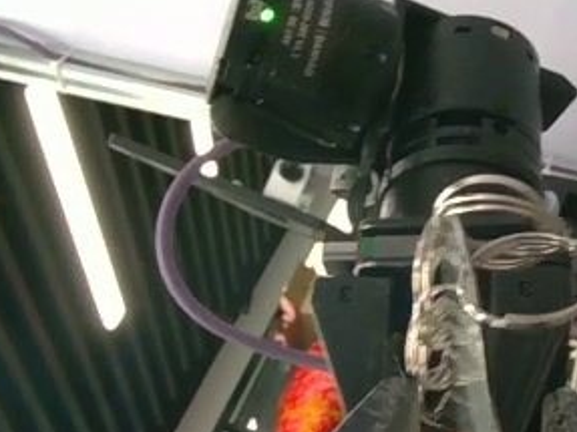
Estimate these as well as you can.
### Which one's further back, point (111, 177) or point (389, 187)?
Point (111, 177) lies farther out.

